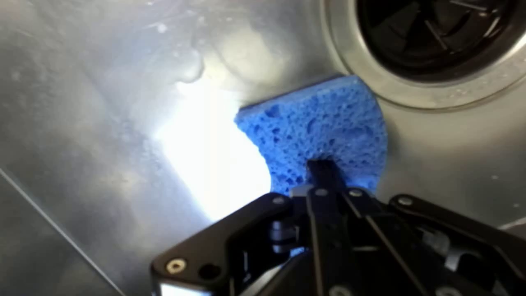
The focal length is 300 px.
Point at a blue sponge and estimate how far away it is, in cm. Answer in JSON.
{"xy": [320, 131], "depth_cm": 15.6}
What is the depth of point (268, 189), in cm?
19.1
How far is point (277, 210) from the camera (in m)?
0.114
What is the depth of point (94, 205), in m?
0.209
